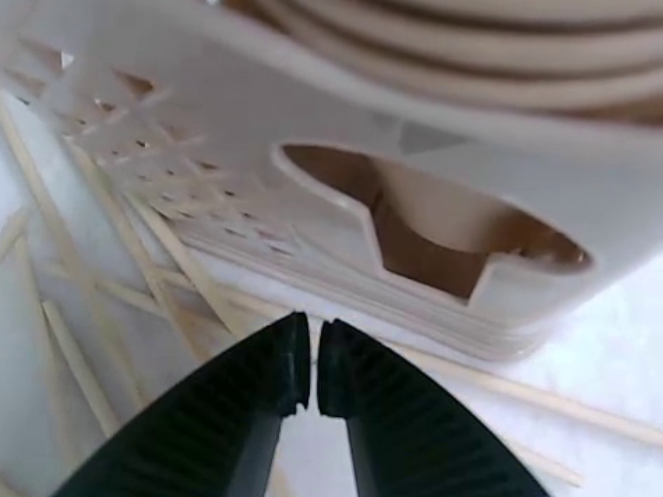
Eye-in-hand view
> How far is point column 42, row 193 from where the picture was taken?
25.1 centimeters
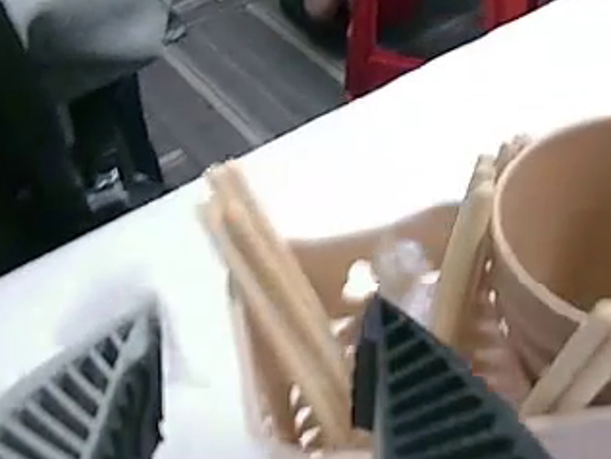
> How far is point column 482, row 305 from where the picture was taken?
24.3 centimeters
